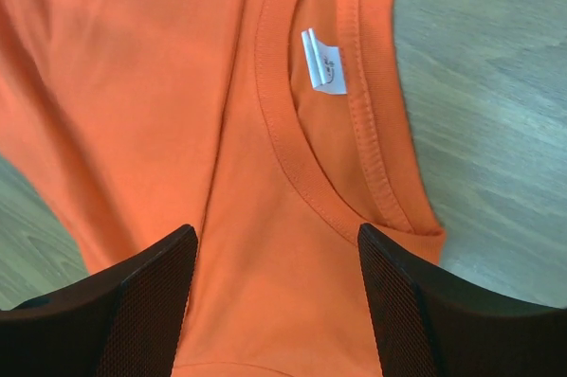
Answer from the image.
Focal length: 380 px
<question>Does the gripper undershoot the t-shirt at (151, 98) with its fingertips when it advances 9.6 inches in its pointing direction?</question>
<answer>no</answer>
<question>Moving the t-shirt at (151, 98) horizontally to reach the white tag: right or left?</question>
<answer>right</answer>
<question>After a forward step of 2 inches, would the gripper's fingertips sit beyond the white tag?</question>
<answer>no</answer>
